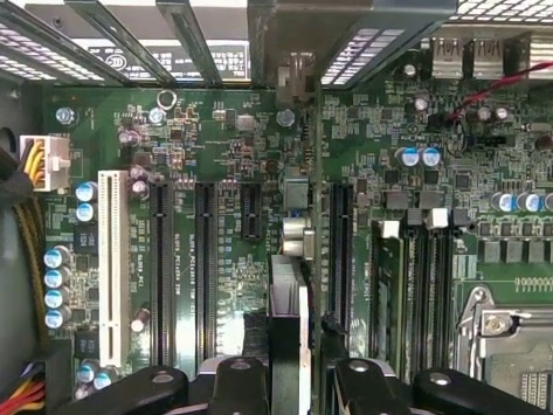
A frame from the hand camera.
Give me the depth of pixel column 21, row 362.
Its depth is about 203 millimeters.
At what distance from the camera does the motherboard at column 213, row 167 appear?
Close to 209 millimeters.
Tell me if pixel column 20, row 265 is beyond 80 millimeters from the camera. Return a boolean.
True
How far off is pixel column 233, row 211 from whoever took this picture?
Around 211 millimeters.
